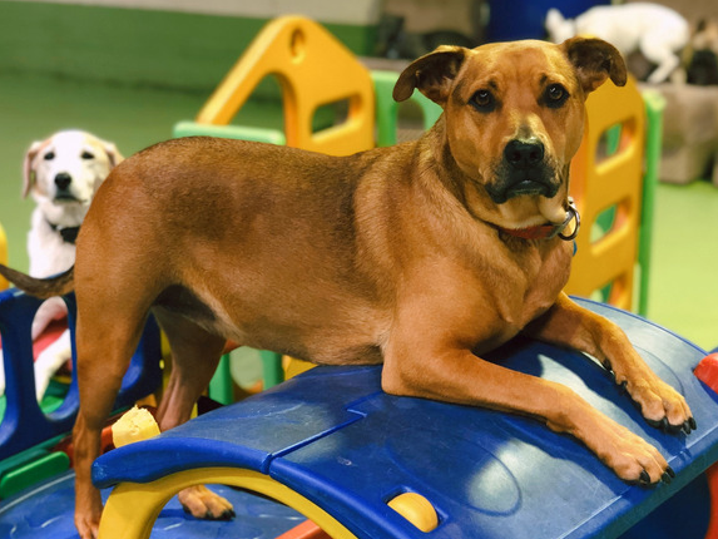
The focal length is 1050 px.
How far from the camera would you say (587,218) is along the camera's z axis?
113 inches

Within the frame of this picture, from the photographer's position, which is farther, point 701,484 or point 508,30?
point 508,30

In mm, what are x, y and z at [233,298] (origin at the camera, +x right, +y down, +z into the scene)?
(-221, 52, 1846)

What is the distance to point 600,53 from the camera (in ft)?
5.59

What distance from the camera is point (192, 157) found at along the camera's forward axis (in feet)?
6.16

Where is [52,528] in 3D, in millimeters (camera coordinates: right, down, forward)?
(-606, 511, 2057)

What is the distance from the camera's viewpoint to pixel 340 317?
179 cm

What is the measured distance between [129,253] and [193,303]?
0.55ft

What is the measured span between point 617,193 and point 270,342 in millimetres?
1539

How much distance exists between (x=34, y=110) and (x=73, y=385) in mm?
5373

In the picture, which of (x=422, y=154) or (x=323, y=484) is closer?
(x=323, y=484)

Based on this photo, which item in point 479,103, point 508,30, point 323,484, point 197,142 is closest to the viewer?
point 323,484

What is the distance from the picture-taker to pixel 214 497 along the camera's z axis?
7.00ft

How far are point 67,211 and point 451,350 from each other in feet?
4.75

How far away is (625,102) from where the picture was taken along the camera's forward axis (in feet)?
9.96

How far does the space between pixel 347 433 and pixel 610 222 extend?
2327mm

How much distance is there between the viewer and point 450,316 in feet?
5.38

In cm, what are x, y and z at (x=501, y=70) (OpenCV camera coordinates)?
(22, -30, 161)

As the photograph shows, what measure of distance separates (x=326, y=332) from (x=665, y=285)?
108 inches

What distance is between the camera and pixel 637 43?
582 cm

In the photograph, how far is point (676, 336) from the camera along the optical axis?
1.95m

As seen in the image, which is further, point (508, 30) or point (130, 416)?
point (508, 30)

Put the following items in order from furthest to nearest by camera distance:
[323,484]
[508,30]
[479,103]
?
[508,30] → [479,103] → [323,484]
